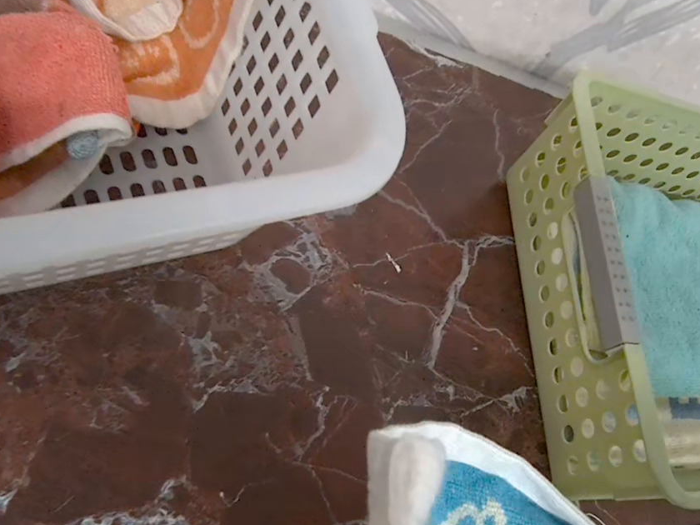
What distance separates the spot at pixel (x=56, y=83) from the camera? Somewhere near 24.0 cm.
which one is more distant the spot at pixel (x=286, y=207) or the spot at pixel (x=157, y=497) The spot at pixel (x=157, y=497) is the more distant one.
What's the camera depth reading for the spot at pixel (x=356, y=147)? Its depth is about 20.1 cm.
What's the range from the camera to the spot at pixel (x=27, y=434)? It's about 21.9 cm away.
